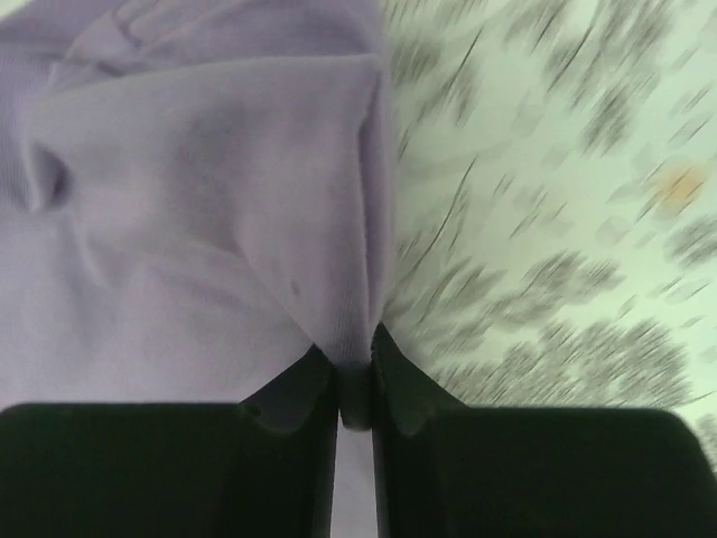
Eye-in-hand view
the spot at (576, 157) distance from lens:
13.9 cm
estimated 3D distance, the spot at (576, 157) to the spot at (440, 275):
5.8 cm
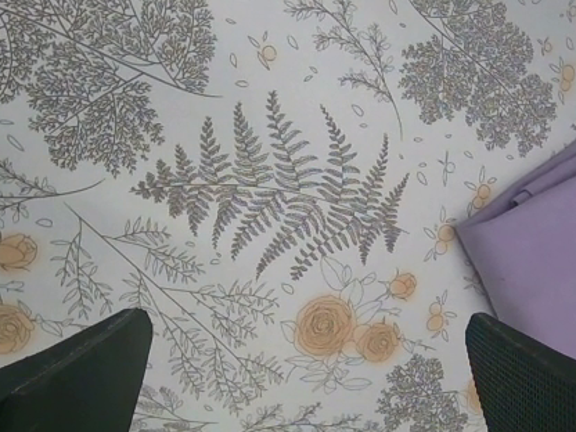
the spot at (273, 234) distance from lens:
30.5 cm
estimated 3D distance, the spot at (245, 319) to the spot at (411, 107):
15.6 cm
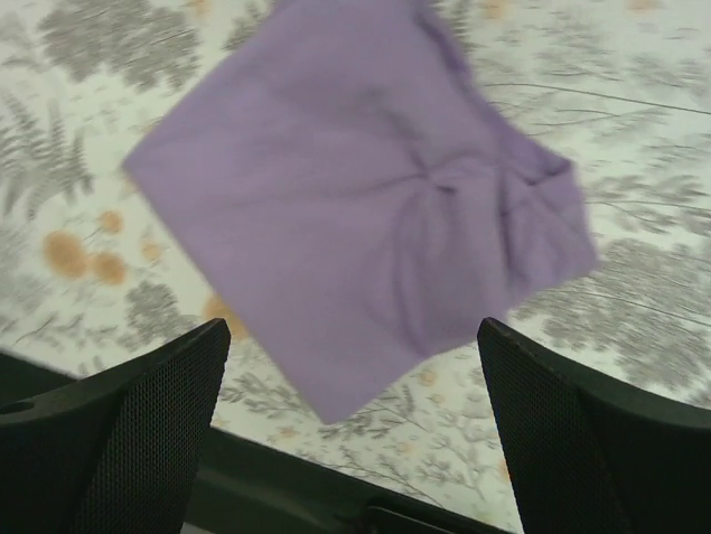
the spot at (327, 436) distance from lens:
36.0 cm
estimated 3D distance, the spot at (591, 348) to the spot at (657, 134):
14.1 cm
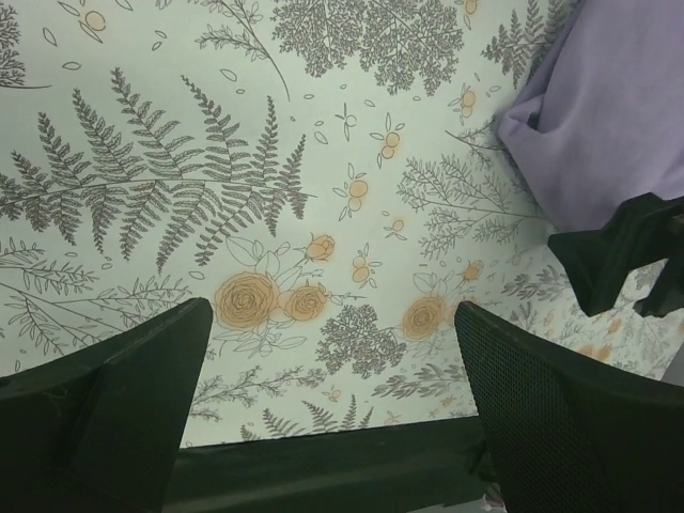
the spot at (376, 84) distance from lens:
24.0 cm
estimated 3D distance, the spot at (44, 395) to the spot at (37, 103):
16.4 cm
